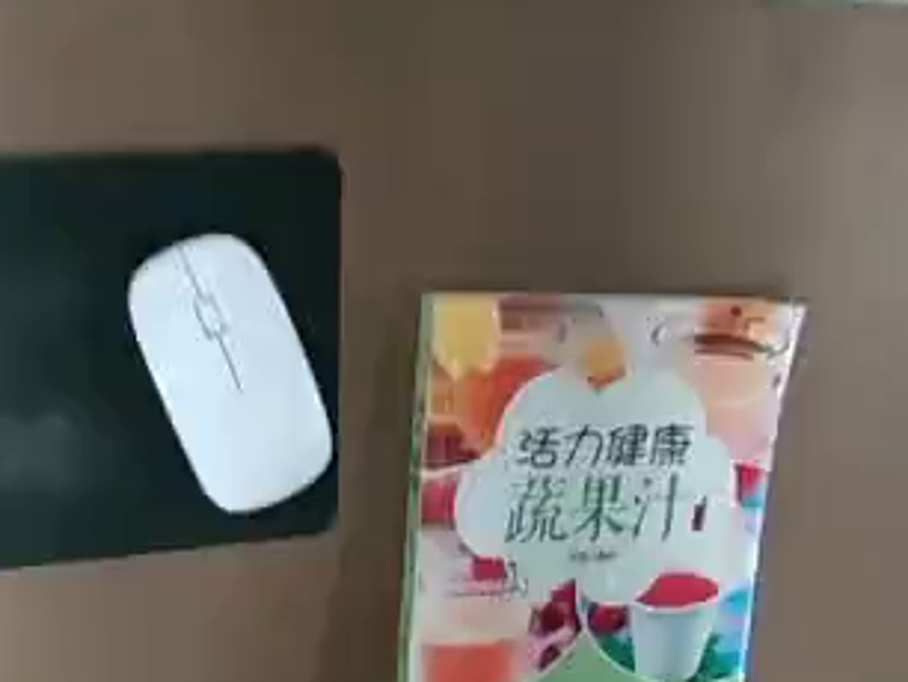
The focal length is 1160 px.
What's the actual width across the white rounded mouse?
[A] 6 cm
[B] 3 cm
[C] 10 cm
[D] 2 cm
A
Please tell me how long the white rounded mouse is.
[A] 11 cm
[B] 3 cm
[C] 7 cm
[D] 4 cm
A
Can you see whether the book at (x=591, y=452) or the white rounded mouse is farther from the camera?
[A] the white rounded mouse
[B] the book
B
